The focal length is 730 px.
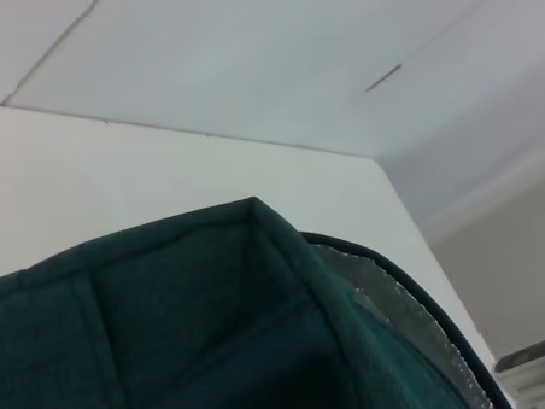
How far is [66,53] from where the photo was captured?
484 millimetres

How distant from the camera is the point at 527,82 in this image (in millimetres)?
965

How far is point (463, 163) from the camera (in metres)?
1.207

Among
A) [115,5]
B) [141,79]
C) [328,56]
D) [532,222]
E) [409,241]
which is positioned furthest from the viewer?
[532,222]

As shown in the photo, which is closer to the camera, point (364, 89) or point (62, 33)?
point (62, 33)

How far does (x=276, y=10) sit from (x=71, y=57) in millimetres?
155

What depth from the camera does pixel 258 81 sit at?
0.636m

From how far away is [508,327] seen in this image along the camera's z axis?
1.705 m

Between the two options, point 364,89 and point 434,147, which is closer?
point 364,89

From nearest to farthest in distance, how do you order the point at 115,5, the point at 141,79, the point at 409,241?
the point at 115,5
the point at 141,79
the point at 409,241

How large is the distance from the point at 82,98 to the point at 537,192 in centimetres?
129.6

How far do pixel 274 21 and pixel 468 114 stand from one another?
1.603ft

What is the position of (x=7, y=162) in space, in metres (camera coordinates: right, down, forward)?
(-0.174, -0.028, 0.481)

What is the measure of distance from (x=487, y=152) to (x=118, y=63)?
82.2cm

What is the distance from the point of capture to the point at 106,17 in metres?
0.469

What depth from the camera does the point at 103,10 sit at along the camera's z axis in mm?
461

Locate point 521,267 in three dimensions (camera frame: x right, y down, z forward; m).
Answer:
(0.552, 0.141, 1.666)

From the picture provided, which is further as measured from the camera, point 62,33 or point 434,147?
point 434,147

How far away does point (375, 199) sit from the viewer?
916mm

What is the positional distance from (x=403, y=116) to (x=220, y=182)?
30.7 centimetres

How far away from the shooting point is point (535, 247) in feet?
5.396

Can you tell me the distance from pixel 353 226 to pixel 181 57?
352 mm

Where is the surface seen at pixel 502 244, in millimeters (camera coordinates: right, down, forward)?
(513, 90, 1676)
